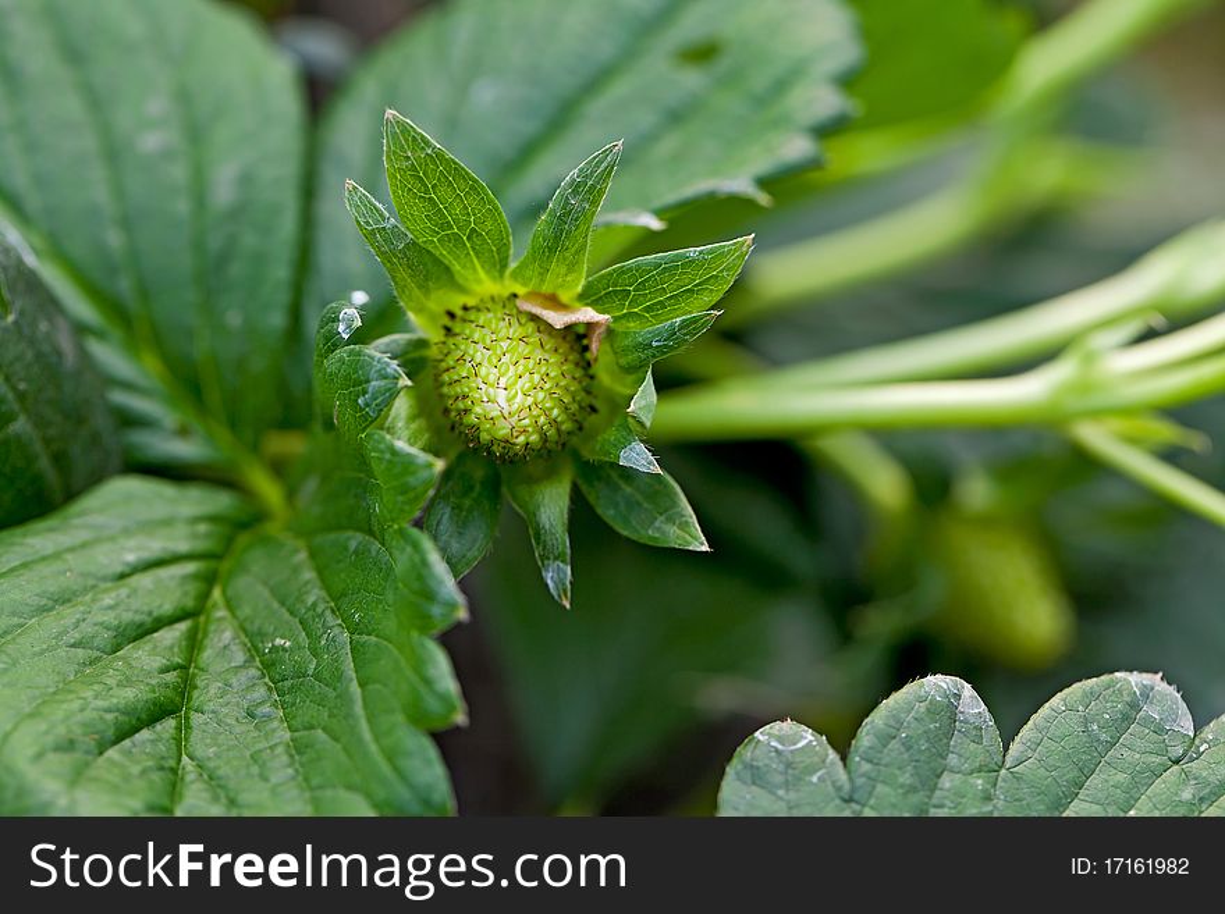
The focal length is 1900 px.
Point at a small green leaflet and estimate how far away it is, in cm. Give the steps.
Location: (446, 205)
Endpoints: (383, 118), (499, 281)
Apparent size = √((499 − 383)² + (281 − 118)²) = 200 px
Physical size ≈ 1.2 cm
Depth = focal length × physical size / apparent size = 1900 × 1.2 / 200 = 11.4 cm
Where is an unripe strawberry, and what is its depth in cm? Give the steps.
Location: (511, 380)
Endpoints: (447, 317), (572, 436)
Apparent size = √((572 − 447)² + (436 − 317)²) = 173 px
Physical size ≈ 1.1 cm
Depth = focal length × physical size / apparent size = 1900 × 1.1 / 173 = 12.1 cm
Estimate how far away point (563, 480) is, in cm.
12.1
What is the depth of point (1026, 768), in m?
0.116
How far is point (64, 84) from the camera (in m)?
0.152
